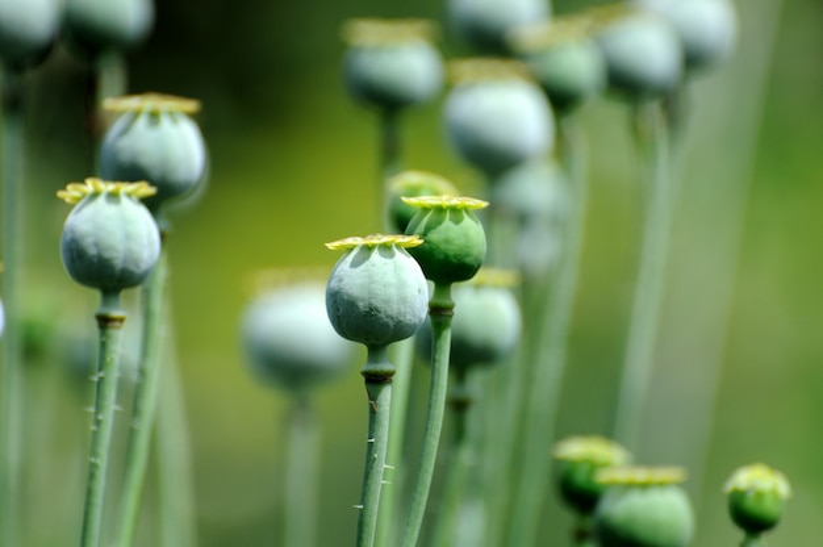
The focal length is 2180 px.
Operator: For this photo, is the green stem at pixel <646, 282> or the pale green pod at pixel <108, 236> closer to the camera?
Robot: the pale green pod
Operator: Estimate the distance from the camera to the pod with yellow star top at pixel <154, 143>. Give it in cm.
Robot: approx. 89.2 cm
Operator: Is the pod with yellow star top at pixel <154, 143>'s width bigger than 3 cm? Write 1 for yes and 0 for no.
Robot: 1
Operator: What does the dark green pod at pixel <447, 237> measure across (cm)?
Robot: approx. 3.3 cm
